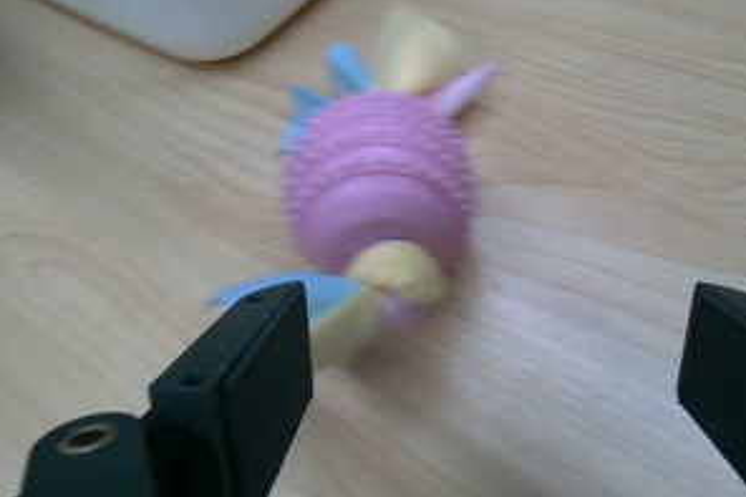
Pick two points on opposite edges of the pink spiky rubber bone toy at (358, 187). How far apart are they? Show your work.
Actual span ≈ 5.1 cm
Opposite edges: (289, 162), (466, 226)
Apparent span = √((466 - 289)² + (226 - 162)²) = 188 px
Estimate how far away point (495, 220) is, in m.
0.19
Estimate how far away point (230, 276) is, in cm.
19.0
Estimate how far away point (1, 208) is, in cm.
21.4
